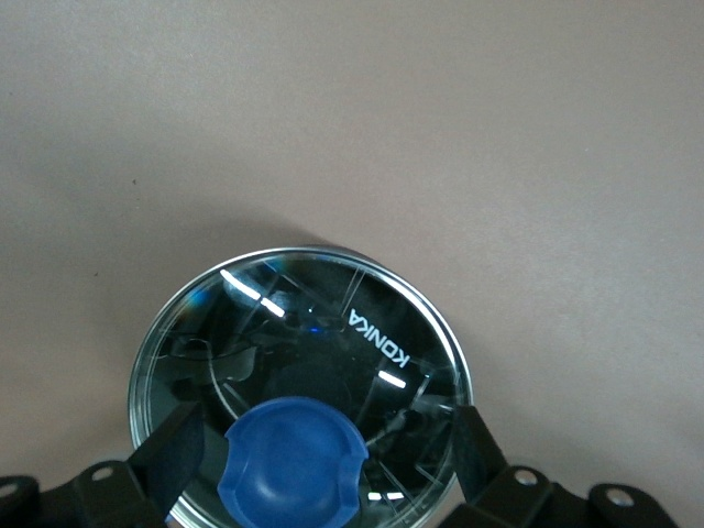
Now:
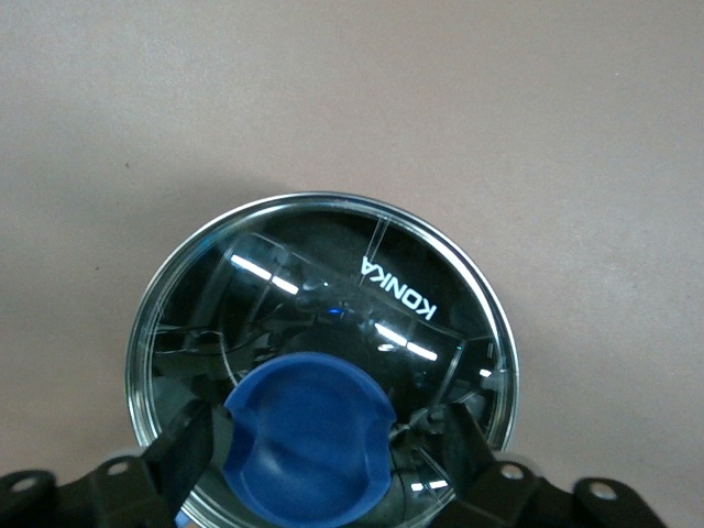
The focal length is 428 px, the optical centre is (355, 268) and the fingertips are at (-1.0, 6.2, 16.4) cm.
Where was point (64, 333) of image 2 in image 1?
[59, 332]
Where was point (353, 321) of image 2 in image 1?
[331, 342]
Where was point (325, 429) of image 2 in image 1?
[306, 460]
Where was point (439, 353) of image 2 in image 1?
[408, 382]
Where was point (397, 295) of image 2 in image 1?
[377, 344]
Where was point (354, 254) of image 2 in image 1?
[340, 285]
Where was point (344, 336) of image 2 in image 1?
[324, 358]
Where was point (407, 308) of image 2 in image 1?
[384, 355]
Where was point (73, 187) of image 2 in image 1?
[79, 195]
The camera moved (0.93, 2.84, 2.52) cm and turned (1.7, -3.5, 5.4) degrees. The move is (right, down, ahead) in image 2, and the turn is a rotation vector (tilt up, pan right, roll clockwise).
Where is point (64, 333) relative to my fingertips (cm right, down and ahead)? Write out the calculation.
Match in image 1: (59, 332)
Lens distortion: small
Corrected for the turn = (59, 332) rotated by (-1.7, 3.5, -5.4) degrees = (102, 368)
Shift in x = 102 - 64 = 38 px
Pixels from centre = 102 - 355 = -253 px
Depth = (focal length * move right - pixels from centre * move ahead) / shift = (428 * 0.93 - (-253) * 2.52) / 38 = (398.04 - (-637.56)) / 38 = 1035.6 / 38 = 27.3 cm
Right of the camera ~ -18.8 cm
Down from the camera ~ 4.2 cm
From the fingertips = (right, down, depth) - fingertips = (-18.8, 4.2, 27.3) - (-1.0, 6.2, 16.4) = (-17.8, -2.0, 10.9) cm
Would the fingertips close on that exact spot? no
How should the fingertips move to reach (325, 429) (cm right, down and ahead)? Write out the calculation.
Match in image 1: (306, 460)
Lens distortion: small
Corrected for the turn = (306, 460) rotated by (-1.7, 3.5, -5.4) degrees = (351, 477)
Shift in y = 477 - 429 = 48 px
Pixels from centre = 477 - 268 = 209 px
Depth = (focal length * move down - pixels from centre * move ahead) / shift = (428 * 2.84 - 209 * 2.52) / 48 = (1215.52 - 526.68) / 48 = 688.84 / 48 = 14.4 cm
Right of the camera = (x - centre x) * depth / focal length = (325 - 355) * 14.4 / 428 = -1.0 cm
Down from the camera = (y - centre y) * depth / focal length = (429 - 268) * 14.4 / 428 = 5.4 cm
From the fingertips = (right, down, depth) - fingertips = (-1.0, 5.4, 14.4) - (-1.0, 6.2, 16.4) = (0.0, -0.8, -2.0) cm
Would the fingertips close on that exact spot? yes
